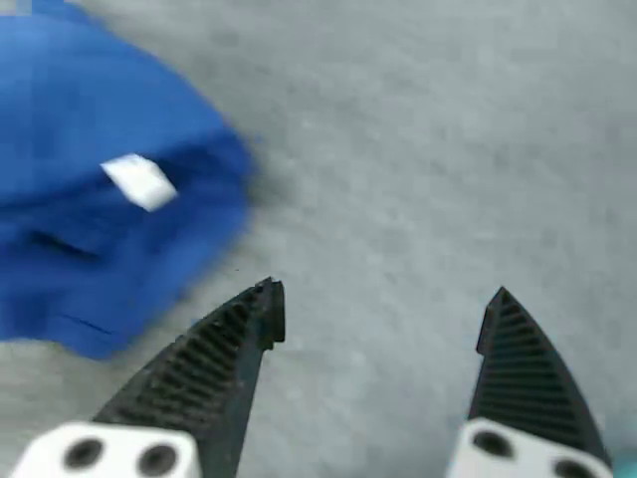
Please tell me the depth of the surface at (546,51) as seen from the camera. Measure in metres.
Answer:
From the lens, the surface at (546,51) is about 0.230 metres away.
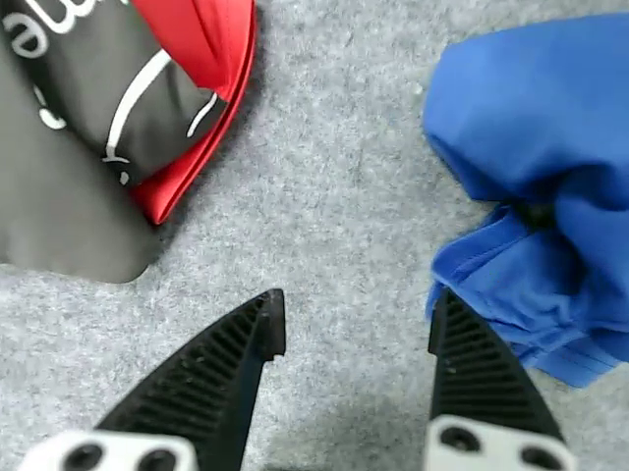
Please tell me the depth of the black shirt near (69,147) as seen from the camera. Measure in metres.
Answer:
From the lens, the black shirt near (69,147) is about 0.170 metres away.
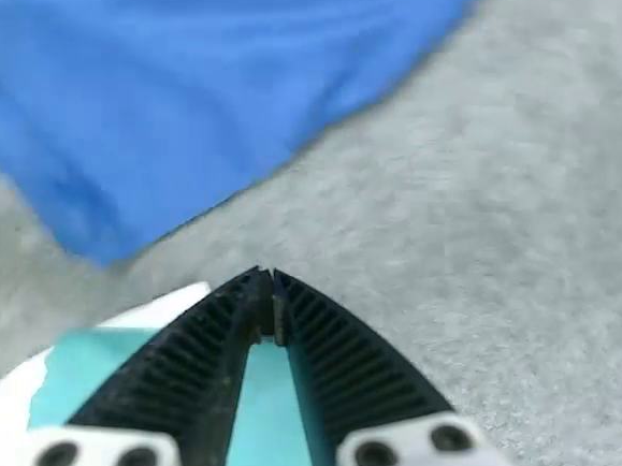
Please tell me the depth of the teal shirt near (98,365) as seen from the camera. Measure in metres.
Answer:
From the lens, the teal shirt near (98,365) is about 0.232 metres away.
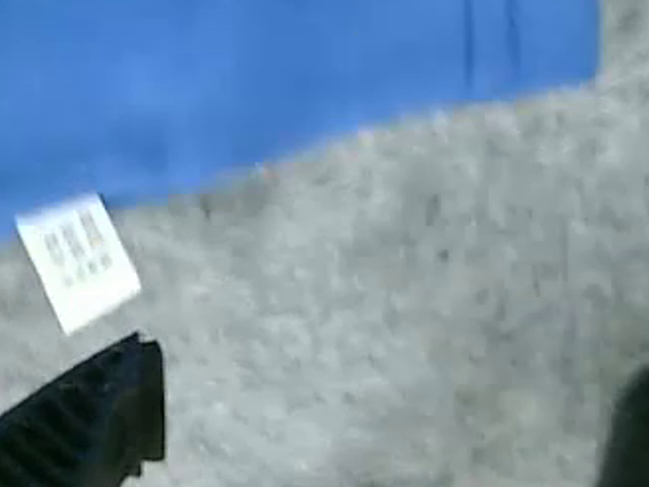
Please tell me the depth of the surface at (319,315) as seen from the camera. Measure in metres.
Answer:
From the lens, the surface at (319,315) is about 0.182 metres away.
